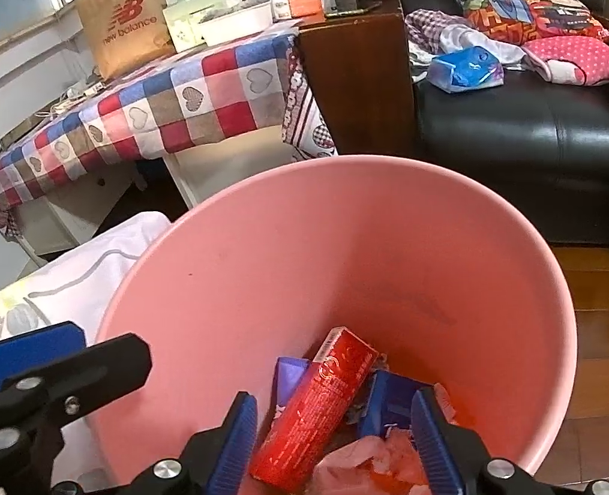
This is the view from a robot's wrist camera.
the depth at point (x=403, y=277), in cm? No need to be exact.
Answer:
26 cm.
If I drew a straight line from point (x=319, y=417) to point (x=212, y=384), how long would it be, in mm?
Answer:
87 mm.
